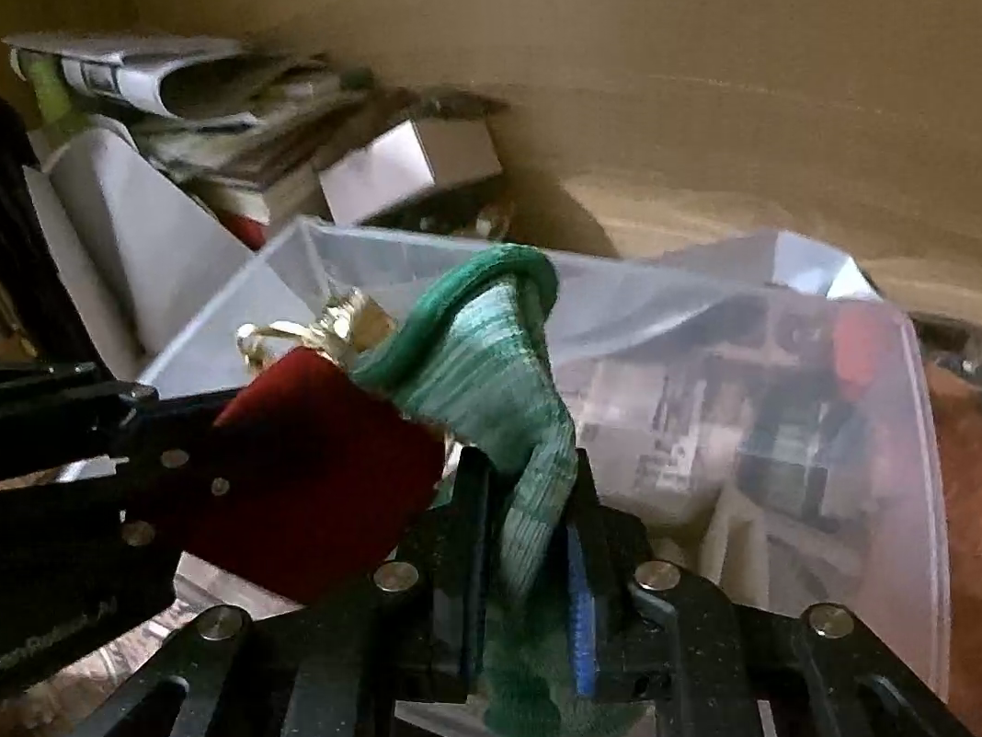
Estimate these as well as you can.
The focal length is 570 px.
Is it the white box or the red cloth at (324, 466) that's closer to the camera?
(a) the white box (b) the red cloth
Answer: b
Report the longest visible dimension of the white box.
(a) 15.7cm (b) 9.5cm (c) 5.8cm
Answer: b
Please estimate how far the white box at (420, 158) lies from the red cloth at (324, 466).
(a) 9.0cm (b) 16.3cm (c) 29.5cm
Answer: b
